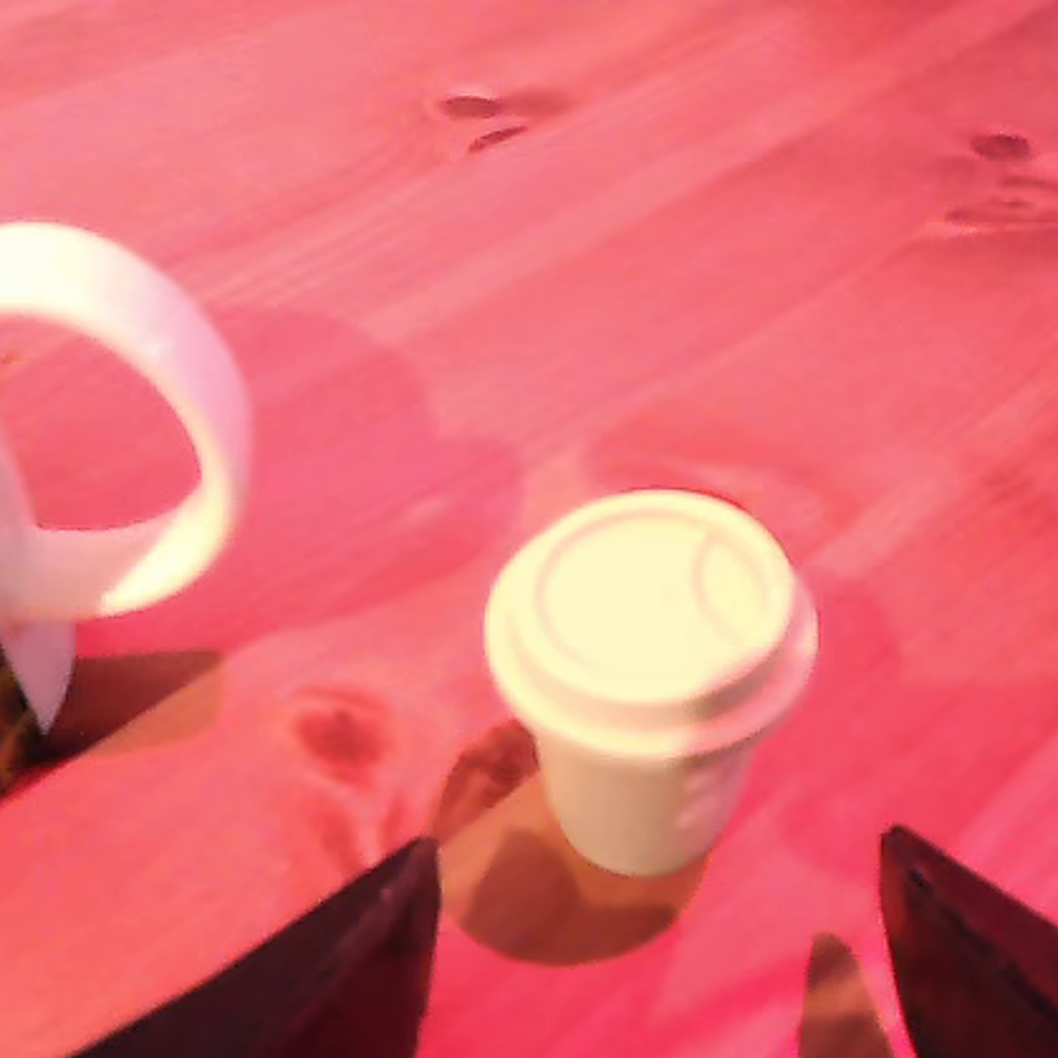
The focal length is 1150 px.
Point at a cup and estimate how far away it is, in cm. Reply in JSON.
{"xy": [647, 630], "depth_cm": 12.0}
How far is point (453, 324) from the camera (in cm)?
22.6
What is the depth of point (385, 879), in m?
0.119
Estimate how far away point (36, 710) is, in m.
0.156
